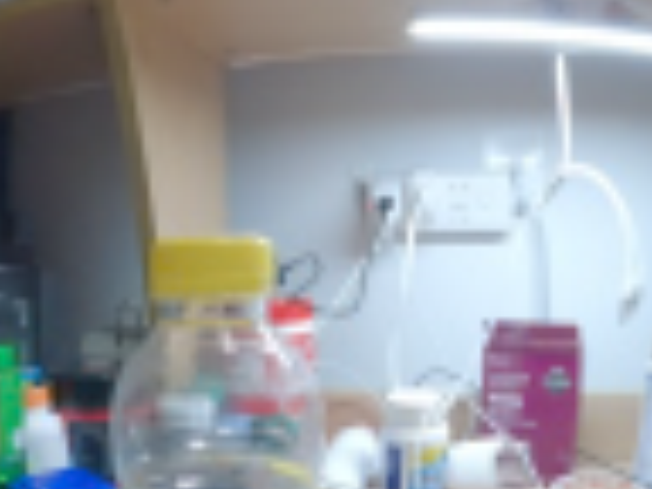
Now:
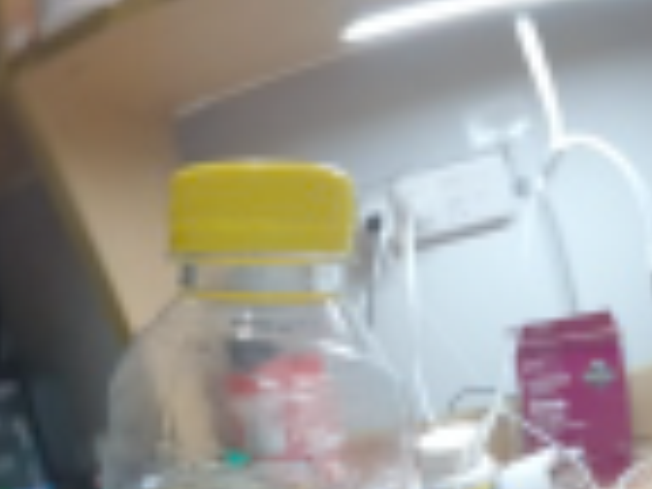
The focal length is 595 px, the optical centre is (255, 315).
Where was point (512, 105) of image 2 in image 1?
[531, 135]
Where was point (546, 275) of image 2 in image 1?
[526, 287]
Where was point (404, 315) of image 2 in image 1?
[388, 297]
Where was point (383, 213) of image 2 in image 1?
[395, 198]
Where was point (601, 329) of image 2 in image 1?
[566, 340]
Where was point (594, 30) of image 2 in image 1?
[620, 87]
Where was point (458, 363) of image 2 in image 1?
[432, 345]
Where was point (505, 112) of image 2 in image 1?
[523, 140]
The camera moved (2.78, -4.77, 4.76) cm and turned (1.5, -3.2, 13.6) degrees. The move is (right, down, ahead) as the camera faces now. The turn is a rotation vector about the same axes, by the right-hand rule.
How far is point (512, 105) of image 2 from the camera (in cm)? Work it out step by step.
Match in image 1: (531, 135)
Lens distortion: too large to triangulate
Depth by eye ≈ 63.0 cm
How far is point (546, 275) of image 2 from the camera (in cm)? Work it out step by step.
Match in image 1: (526, 287)
Lens distortion: too large to triangulate
Depth by eye ≈ 63.9 cm
